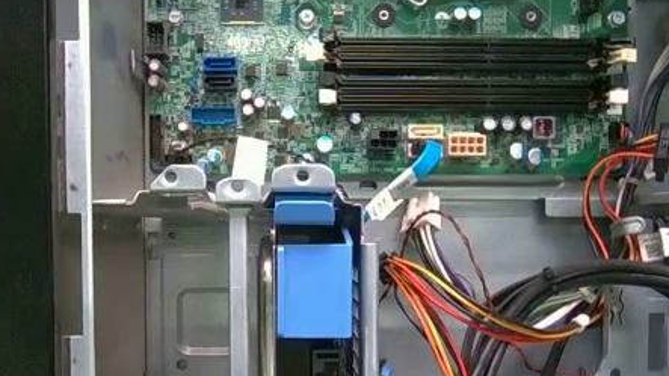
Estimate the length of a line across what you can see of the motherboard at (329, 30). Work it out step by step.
Physical span ≈ 25.0 cm
Edge pixels: (145, 30), (627, 30)
Span in the image = 627 − 145 = 482 px
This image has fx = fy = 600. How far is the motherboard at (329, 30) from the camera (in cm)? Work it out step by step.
Depth = focal length × physical span / span in the image = 600 × 25.0 / 482 = 31.1 cm
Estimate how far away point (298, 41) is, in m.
0.309
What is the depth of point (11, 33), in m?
0.150
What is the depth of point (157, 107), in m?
0.310
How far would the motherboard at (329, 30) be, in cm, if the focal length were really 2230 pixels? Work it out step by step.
Depth = focal length × physical span / span in the image = 2230 × 25.0 / 482 = 115.7 cm
